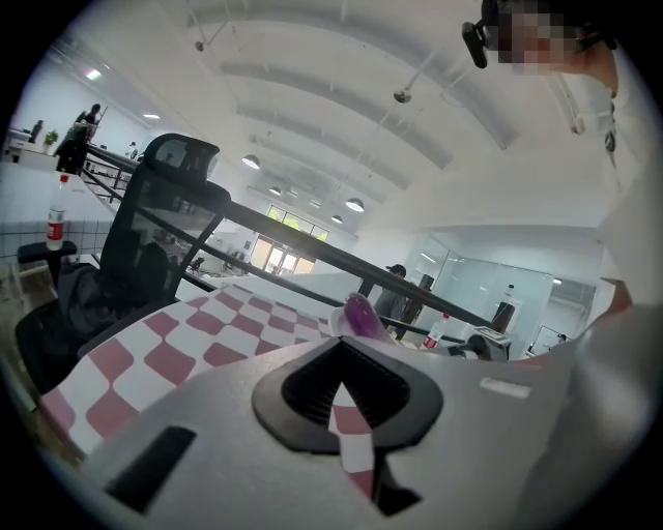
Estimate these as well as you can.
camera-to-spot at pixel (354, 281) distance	7.4 feet
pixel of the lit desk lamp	Can't see any lit desk lamp
